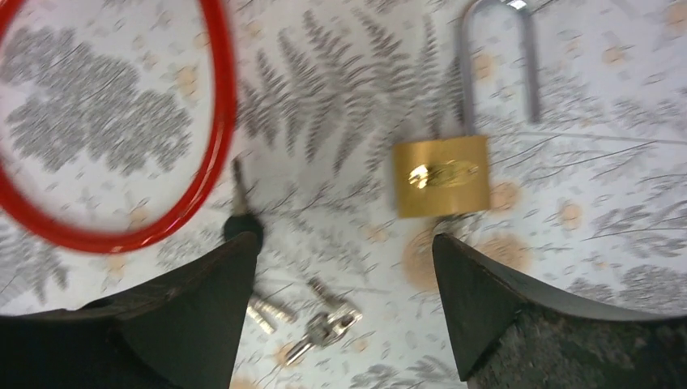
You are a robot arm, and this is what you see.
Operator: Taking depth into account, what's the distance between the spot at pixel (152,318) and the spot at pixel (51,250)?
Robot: 0.230 meters
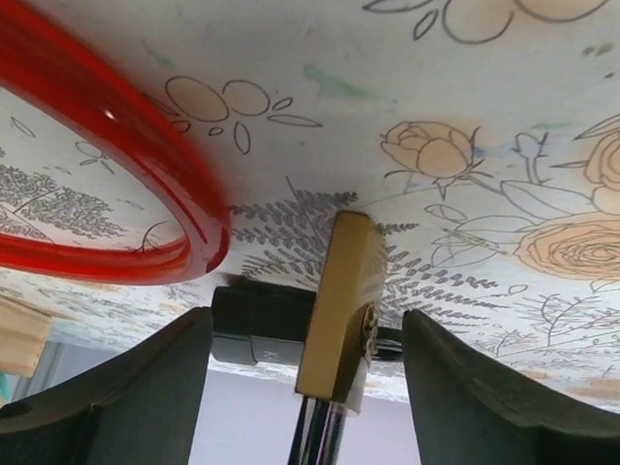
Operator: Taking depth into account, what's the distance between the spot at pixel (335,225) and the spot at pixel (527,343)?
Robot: 0.131 meters
